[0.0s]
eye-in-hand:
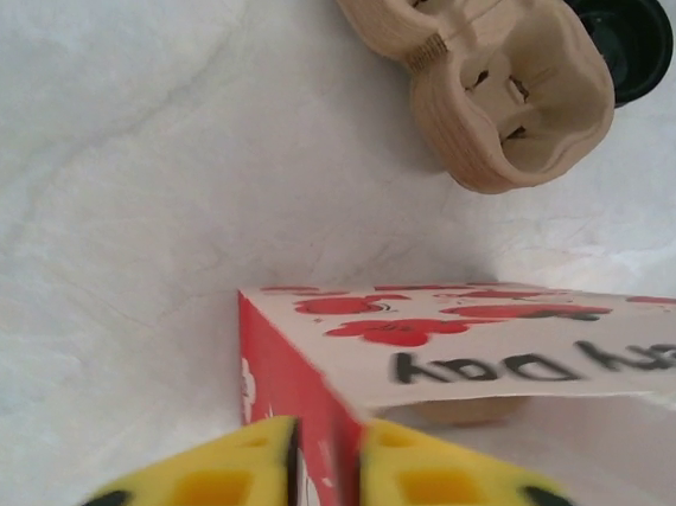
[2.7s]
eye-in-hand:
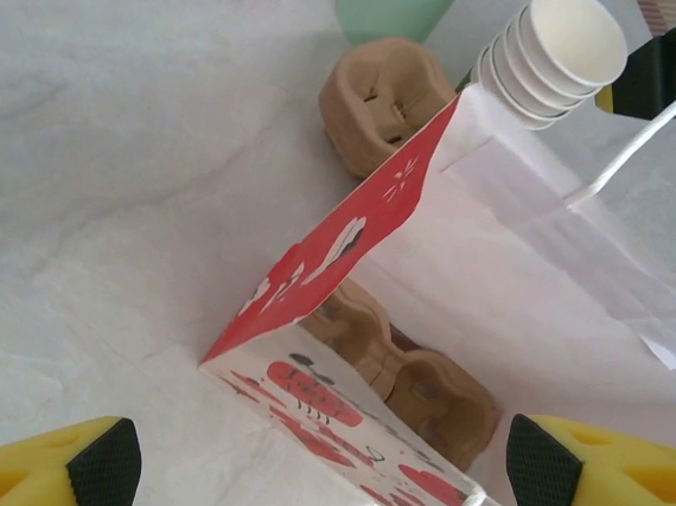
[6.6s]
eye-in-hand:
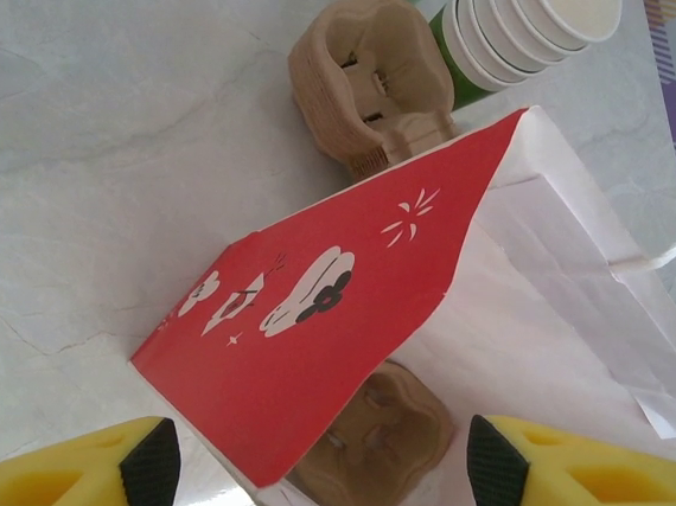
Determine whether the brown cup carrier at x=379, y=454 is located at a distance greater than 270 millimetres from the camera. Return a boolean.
true
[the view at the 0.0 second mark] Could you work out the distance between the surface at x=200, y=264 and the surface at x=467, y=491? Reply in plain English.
Roughly 276 millimetres in a straight line.
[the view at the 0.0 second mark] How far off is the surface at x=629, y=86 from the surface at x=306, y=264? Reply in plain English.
Somewhere around 265 millimetres.
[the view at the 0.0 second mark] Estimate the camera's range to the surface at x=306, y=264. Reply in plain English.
Roughly 337 millimetres.
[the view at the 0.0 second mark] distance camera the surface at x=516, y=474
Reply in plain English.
The camera is 66 millimetres from the surface at x=516, y=474.
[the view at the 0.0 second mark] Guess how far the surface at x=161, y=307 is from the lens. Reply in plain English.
310 millimetres.
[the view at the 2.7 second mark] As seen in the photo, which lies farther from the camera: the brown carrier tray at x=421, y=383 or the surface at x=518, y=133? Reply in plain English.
The brown carrier tray at x=421, y=383 sits farther back.
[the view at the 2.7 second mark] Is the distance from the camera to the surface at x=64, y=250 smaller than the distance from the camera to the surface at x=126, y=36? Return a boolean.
true
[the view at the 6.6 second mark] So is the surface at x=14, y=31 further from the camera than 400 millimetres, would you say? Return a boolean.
false
